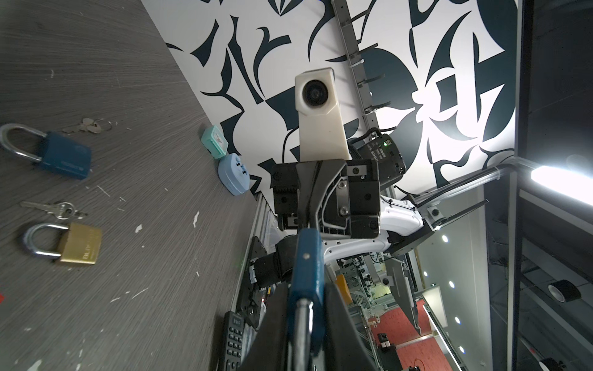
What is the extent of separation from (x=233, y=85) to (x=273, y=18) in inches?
7.84

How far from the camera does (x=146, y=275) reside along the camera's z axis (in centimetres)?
25.6

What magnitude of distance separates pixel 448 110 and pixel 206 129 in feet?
2.458

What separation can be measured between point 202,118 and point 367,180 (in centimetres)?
50.6

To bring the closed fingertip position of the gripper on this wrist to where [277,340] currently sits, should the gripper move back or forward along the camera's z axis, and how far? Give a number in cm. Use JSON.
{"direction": "back", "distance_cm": 3.5}

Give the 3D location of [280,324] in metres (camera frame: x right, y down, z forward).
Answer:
(-0.007, 0.043, 0.065)

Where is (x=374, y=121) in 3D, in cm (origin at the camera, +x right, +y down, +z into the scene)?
(22.5, -16.5, 65.8)

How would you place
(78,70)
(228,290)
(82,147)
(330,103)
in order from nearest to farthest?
(330,103)
(82,147)
(78,70)
(228,290)

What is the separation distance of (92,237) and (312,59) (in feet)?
1.958

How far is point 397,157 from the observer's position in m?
0.252

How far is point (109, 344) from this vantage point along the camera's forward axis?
0.198m

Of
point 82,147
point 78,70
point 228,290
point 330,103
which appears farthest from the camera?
point 228,290

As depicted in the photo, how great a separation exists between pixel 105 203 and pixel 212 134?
0.297 metres

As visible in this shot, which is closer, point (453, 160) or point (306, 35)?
point (306, 35)

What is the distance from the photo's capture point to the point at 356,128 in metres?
0.691

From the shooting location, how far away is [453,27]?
0.594 meters

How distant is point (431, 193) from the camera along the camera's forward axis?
2.599ft

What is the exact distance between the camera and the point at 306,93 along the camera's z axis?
0.173m

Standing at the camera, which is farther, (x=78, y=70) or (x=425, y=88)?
(x=425, y=88)

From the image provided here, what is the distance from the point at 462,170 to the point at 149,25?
3.410 feet

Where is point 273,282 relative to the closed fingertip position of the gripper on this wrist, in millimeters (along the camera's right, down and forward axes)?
(-67, 168, 368)

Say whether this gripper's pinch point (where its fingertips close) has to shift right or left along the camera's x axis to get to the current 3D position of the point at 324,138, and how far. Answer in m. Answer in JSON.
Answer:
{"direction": "right", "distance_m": 0.020}

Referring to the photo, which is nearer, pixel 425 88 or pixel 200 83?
pixel 200 83

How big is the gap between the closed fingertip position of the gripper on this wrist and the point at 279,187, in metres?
0.116

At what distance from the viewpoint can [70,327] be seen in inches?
7.00

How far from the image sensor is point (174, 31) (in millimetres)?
552

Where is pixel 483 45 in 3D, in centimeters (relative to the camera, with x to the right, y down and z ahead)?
(53.8, -36.8, 61.9)
